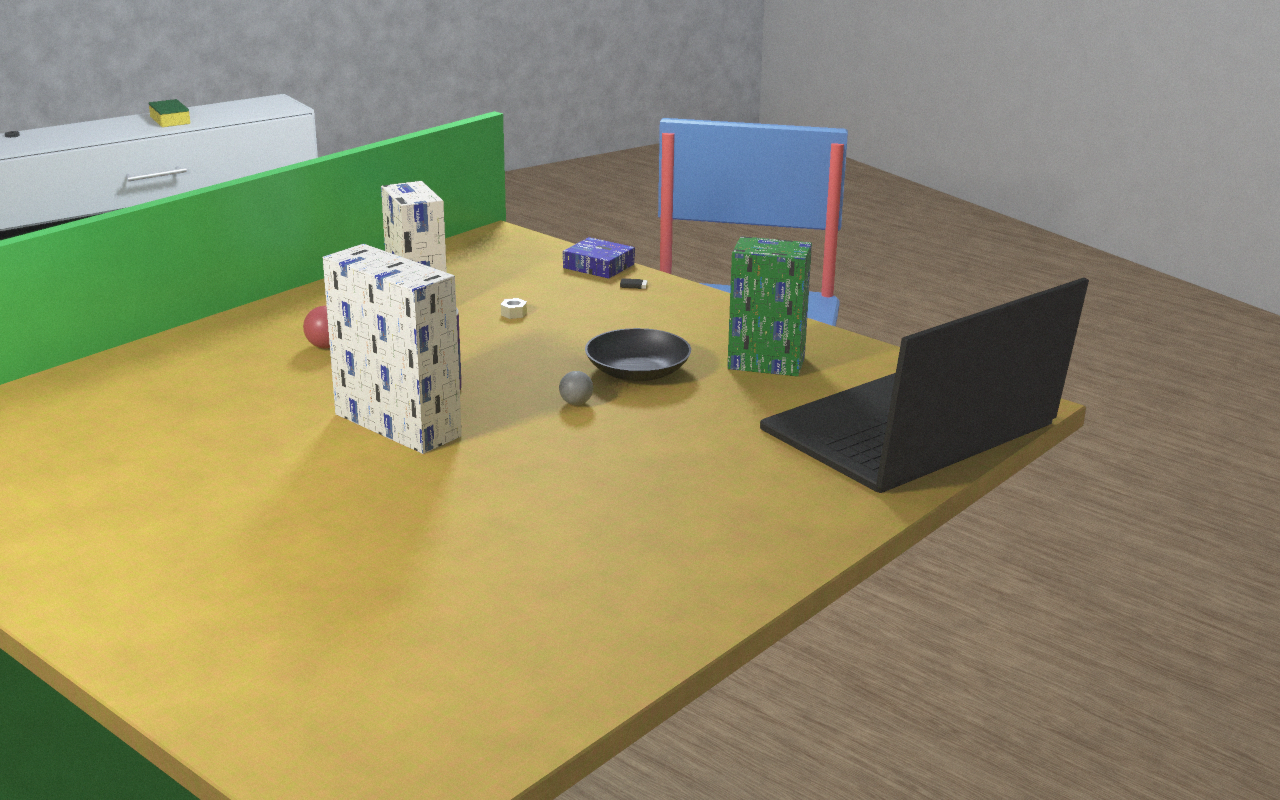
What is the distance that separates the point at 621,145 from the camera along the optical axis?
6256mm

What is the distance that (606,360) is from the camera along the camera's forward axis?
2.026 meters

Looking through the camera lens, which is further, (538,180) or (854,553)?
(538,180)

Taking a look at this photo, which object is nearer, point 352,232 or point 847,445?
point 847,445

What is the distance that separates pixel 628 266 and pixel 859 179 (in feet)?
12.285

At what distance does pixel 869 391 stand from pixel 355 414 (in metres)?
0.632

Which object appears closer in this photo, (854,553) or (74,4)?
(854,553)

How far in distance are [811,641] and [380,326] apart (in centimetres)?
160.7

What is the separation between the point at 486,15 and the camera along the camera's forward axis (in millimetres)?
5696

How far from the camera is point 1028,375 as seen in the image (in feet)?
5.908

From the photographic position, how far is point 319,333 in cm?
203.4

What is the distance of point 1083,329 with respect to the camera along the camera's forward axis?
4.620 metres

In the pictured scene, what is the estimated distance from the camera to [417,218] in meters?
2.114

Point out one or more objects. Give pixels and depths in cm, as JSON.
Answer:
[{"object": "nut", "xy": [513, 308], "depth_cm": 216.2}, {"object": "laptop", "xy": [946, 393], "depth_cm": 171.2}]

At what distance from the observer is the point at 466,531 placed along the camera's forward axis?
1638 millimetres

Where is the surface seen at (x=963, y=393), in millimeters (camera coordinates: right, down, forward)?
(361, -7, 1733)

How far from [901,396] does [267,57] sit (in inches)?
161.42

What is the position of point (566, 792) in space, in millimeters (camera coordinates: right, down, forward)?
(-128, 683, 2702)
